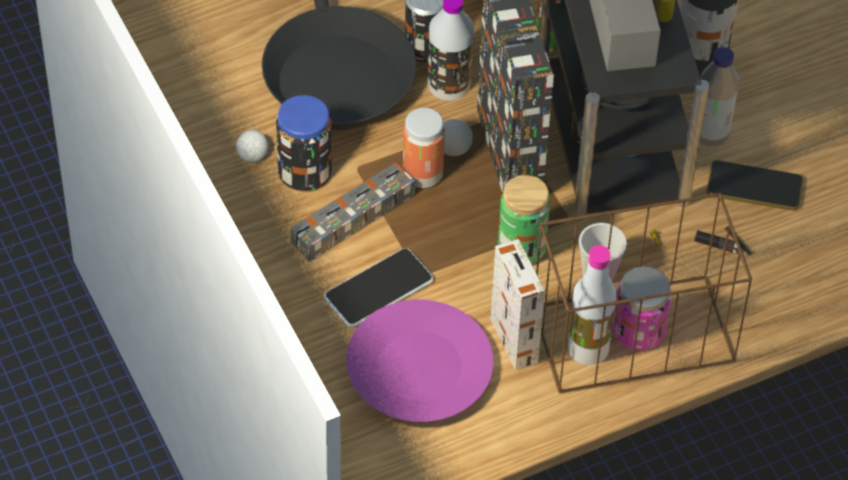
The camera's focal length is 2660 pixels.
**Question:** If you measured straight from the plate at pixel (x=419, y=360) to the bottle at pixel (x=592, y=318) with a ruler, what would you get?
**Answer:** Approximately 0.27 m

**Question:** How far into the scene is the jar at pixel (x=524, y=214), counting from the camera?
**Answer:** Approximately 3.86 m

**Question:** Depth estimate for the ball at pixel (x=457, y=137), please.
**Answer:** Approximately 4.05 m

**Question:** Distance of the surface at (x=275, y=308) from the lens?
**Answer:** Approximately 3.49 m

